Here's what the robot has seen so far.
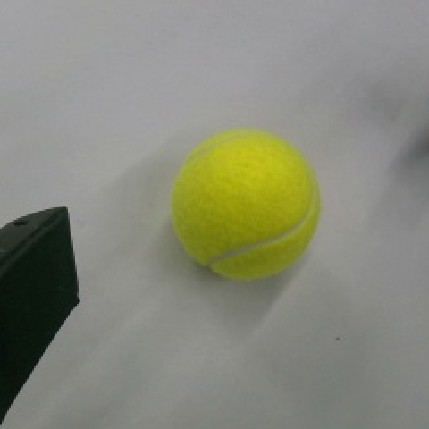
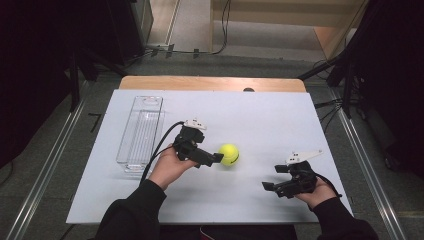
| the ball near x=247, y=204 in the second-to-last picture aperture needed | 0.062 m |
